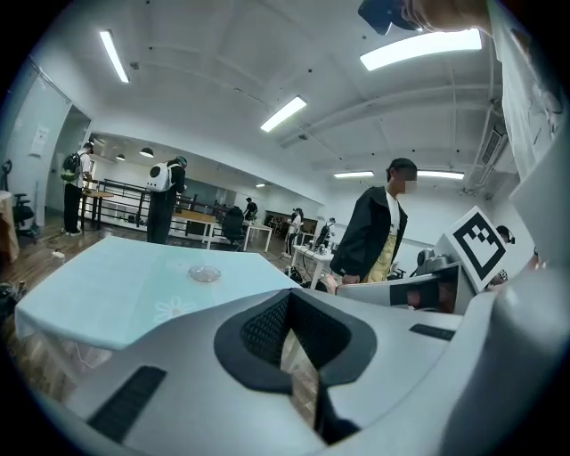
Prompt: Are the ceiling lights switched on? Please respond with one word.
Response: Yes

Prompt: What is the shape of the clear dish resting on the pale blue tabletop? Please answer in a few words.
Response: Round

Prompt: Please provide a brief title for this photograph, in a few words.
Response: People working in a large indoor workspace

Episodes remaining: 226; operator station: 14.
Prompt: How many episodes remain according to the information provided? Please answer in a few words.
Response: 226 episodes

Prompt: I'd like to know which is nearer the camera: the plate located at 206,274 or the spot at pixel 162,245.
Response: plate located at 206,274

